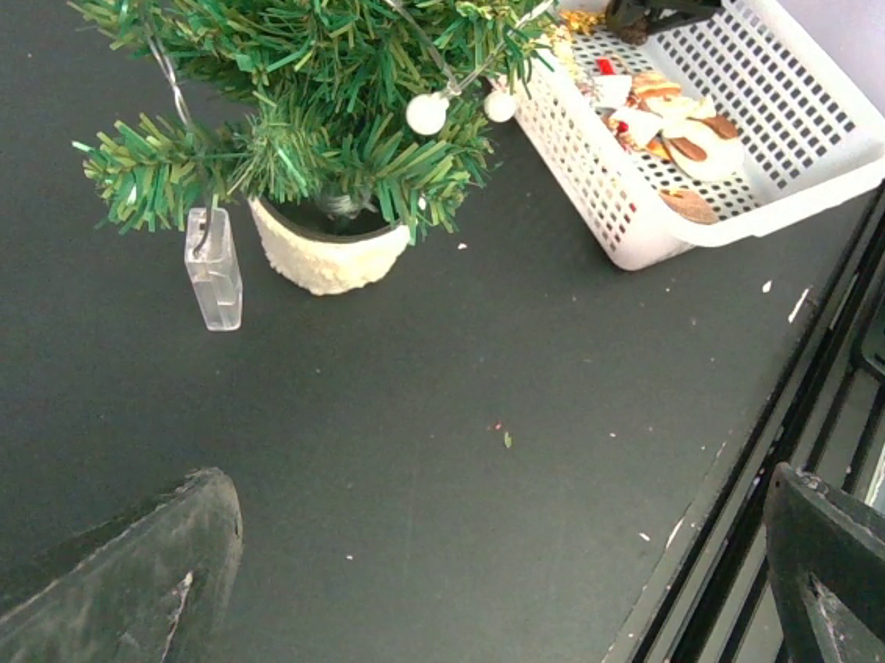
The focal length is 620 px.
Query: Asked which side of the tree the white ball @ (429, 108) is on, which answer would be the truth, left or right?
Result: right
Query: After turning the image a quarter turn counterclockwise, would the white ball sit below or above the tree?
Result: above
